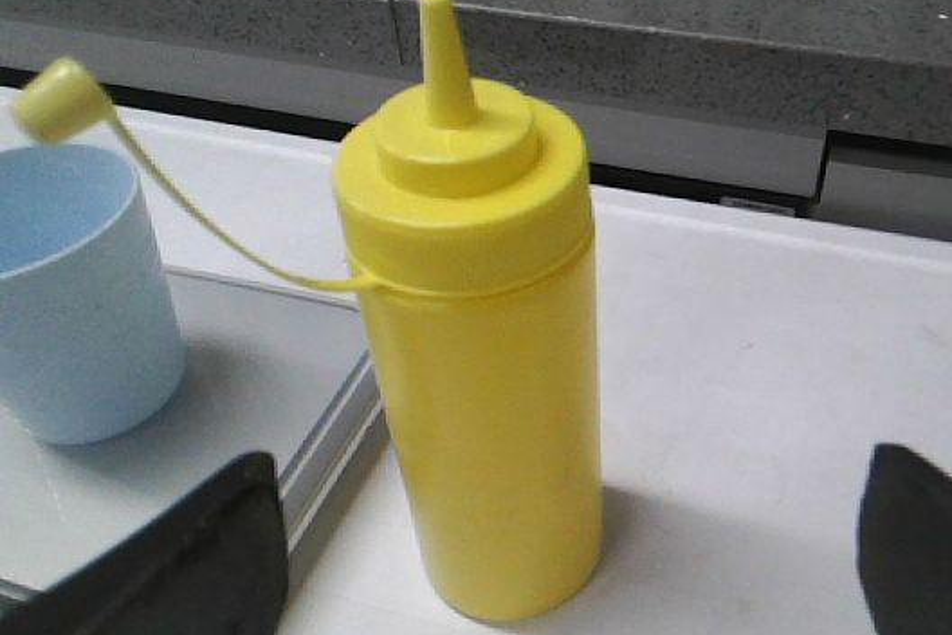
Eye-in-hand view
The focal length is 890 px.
how much further forward from fingertips to the light blue cup
[centimeters] 15.1
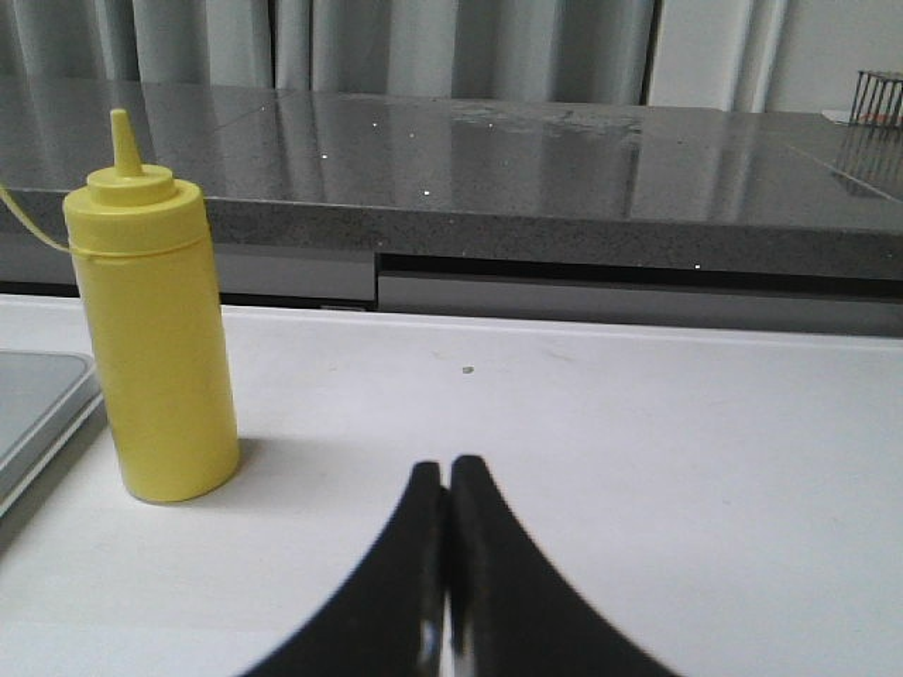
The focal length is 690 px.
how much further forward from fingertips to the yellow seasoning bottle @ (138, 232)
[centimeters] 20.1
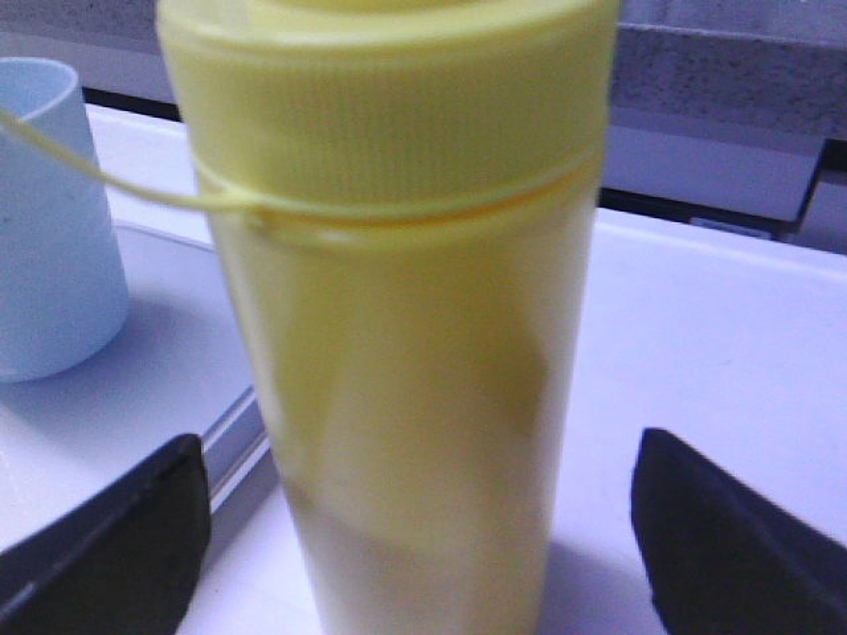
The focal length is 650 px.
how much further forward from fingertips to the light blue cup
[centimeters] 9.0
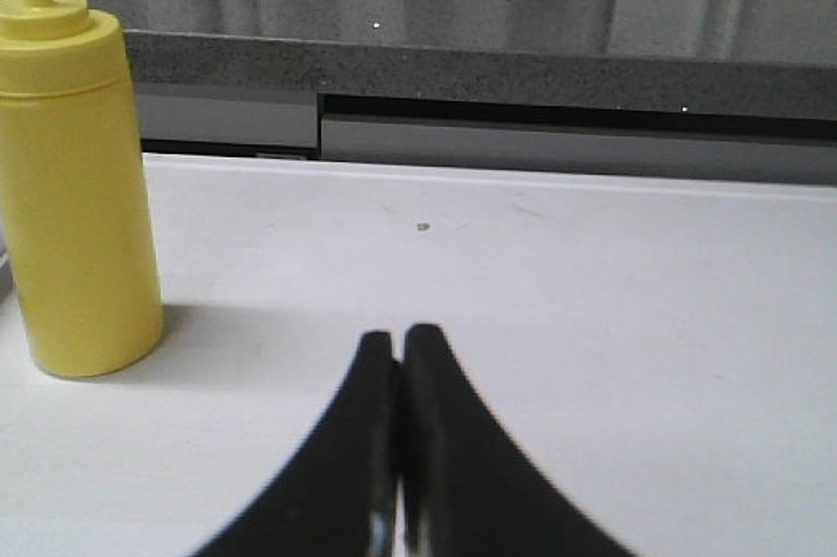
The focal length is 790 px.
how much further forward from fingertips to the yellow seasoning bottle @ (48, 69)
[centimeters] 20.1
